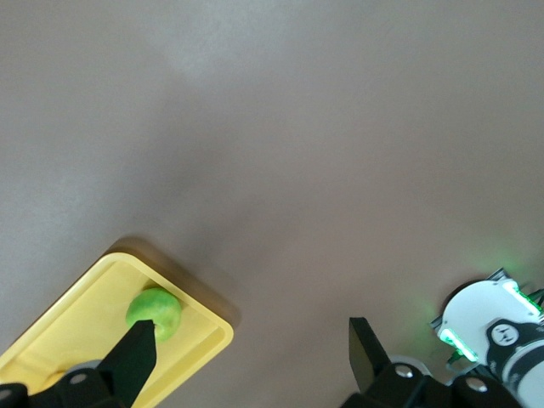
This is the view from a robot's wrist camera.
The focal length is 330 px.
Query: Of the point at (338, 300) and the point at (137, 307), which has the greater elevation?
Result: It's the point at (137, 307).
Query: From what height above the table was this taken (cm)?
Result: The camera is at 47.4 centimetres.
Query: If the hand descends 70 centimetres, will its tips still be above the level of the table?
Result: No.
